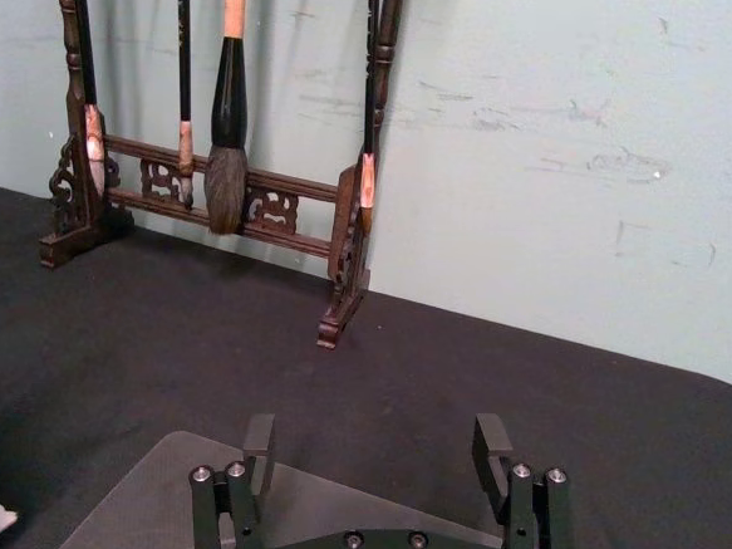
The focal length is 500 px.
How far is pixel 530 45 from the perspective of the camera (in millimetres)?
336

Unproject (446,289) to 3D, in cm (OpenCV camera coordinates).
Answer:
(6.9, 1.3, 42.7)

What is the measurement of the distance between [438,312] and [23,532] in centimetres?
31.6

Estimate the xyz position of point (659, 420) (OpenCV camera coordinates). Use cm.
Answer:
(19.9, 9.9, 33.8)

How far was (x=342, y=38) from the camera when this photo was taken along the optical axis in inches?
14.65

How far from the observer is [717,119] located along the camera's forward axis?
321 mm

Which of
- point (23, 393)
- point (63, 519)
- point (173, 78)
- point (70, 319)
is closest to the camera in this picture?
point (63, 519)

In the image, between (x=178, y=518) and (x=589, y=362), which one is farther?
(x=589, y=362)

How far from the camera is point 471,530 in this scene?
0.808ft

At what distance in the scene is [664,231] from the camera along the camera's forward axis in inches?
14.06

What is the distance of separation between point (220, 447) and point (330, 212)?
0.22 meters

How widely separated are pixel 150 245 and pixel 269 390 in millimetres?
232

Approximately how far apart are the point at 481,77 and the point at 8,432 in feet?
1.21

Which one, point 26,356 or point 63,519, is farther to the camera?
point 26,356

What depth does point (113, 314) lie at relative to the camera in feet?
1.20

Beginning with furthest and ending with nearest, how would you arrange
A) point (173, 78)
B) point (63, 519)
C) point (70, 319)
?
1. point (173, 78)
2. point (70, 319)
3. point (63, 519)

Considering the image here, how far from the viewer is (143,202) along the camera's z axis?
412 millimetres

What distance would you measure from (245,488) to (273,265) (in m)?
0.34

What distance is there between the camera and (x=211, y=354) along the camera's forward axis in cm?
33.9

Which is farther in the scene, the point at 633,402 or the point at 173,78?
the point at 173,78

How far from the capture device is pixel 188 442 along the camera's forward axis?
0.27m

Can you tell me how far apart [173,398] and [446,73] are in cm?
28.9

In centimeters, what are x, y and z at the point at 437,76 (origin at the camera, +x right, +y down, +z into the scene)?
(5.2, -14.5, 36.2)
